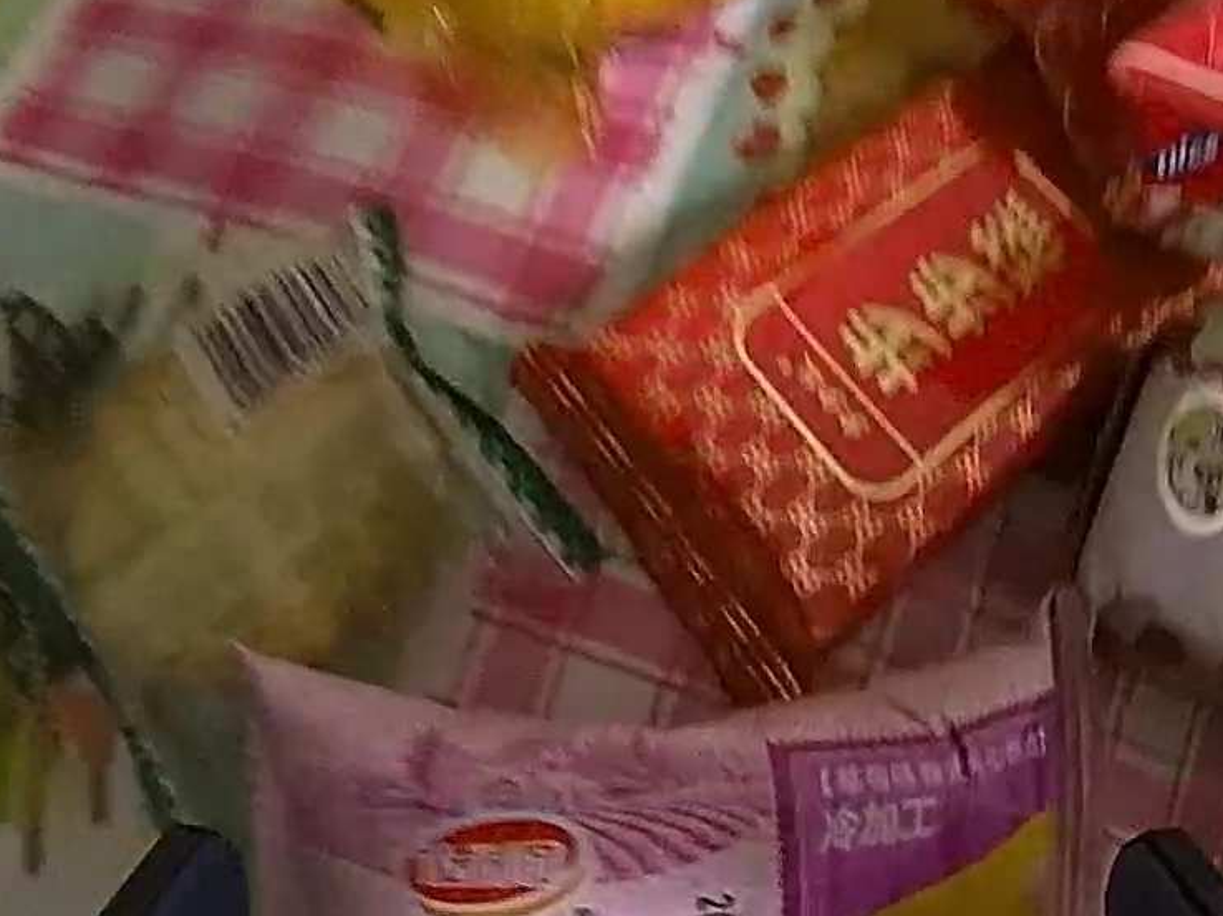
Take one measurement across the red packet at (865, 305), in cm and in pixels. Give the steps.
Real span: about 5.1 cm
Opposite edges: (786, 190), (995, 494)
Span in pixels = sqrt((995 - 786)^2 + (494 - 190)^2) = 369 px
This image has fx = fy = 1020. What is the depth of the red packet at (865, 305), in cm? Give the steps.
Distance = focal length * real span / span in pixels = 1020 * 5.1 / 369 = 14.1 cm
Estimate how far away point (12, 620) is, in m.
0.13
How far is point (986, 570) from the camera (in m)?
0.14
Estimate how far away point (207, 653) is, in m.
0.11
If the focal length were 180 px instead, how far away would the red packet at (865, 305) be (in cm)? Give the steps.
Distance = focal length * real span / span in pixels = 180 * 5.1 / 369 = 2.5 cm
